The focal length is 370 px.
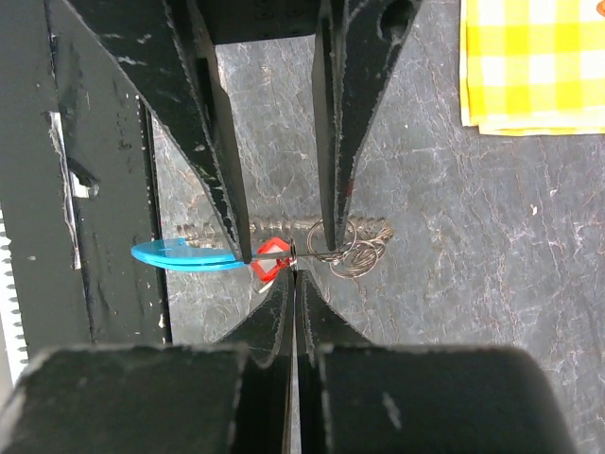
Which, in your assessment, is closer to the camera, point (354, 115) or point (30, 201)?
point (354, 115)

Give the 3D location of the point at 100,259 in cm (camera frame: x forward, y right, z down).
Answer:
(30.6, -16.7, 2.6)

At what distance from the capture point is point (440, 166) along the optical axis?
13.28 inches

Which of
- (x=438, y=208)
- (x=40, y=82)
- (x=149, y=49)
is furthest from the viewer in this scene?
(x=438, y=208)

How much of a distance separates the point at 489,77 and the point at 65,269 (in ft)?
1.311

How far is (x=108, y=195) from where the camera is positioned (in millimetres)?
301

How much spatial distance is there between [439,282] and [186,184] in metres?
0.248

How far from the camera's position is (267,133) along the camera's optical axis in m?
0.313

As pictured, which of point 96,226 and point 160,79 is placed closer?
point 160,79

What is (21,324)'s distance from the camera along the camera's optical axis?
0.997 ft

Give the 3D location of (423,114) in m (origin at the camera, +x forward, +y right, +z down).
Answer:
(0.329, 0.109, -0.101)

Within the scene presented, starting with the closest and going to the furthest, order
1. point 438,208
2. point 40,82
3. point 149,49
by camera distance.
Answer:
point 149,49 < point 40,82 < point 438,208

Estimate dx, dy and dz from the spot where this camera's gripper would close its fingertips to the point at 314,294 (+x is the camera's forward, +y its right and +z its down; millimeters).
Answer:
(-33, 6, 0)

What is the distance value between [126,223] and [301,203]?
5.81 inches

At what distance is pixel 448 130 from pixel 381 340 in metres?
0.205

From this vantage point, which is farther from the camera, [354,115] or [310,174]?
[310,174]

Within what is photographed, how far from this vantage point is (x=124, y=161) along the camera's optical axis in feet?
0.982

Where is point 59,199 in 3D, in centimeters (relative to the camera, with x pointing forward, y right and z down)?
(29.4, -19.4, -2.3)

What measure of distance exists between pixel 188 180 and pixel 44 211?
0.380ft

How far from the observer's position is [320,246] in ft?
1.057

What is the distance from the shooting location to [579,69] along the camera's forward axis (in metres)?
0.338

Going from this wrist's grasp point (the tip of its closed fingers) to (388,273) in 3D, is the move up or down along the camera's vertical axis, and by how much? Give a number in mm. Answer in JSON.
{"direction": "down", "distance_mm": 22}

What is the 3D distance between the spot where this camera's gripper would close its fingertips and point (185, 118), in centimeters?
7.9

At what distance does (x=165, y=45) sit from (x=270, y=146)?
0.787 ft

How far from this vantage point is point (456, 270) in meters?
0.353

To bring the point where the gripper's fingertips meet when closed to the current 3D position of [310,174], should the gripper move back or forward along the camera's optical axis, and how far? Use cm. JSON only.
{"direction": "forward", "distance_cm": 17.3}

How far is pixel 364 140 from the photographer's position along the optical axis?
103 mm
